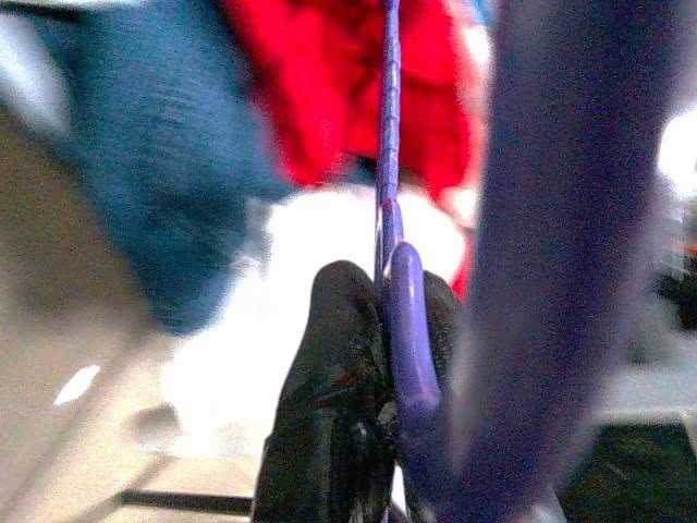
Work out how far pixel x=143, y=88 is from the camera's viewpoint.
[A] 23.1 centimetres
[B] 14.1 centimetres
B
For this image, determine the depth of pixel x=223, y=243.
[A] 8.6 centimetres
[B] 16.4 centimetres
B
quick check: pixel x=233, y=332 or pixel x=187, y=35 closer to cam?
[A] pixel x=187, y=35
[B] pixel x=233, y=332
A
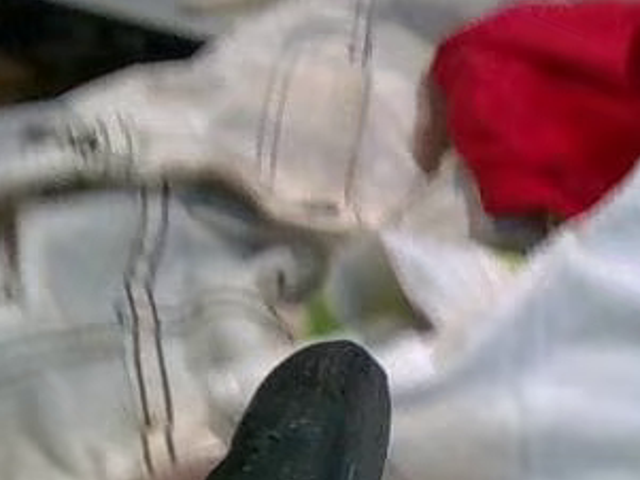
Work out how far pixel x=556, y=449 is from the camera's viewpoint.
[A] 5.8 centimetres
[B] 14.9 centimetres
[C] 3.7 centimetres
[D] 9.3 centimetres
B
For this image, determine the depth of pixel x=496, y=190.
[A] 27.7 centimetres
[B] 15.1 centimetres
A
